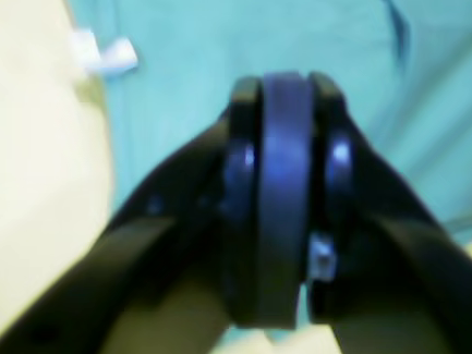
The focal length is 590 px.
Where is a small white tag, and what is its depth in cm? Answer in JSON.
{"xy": [106, 62], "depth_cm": 25.4}
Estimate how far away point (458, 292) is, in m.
0.069
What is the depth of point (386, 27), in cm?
30.4
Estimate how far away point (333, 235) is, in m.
0.098
